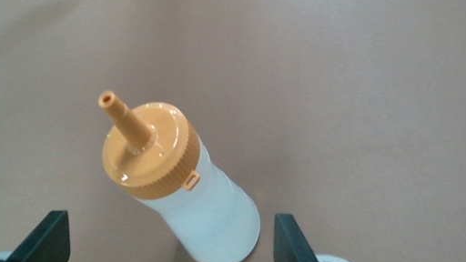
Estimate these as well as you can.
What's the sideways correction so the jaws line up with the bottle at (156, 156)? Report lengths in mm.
left by 11 millimeters
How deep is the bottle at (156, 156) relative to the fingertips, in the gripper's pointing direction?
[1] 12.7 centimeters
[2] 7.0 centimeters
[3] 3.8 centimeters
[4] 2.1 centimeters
4
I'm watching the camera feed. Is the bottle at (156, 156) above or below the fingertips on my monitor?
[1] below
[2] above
2
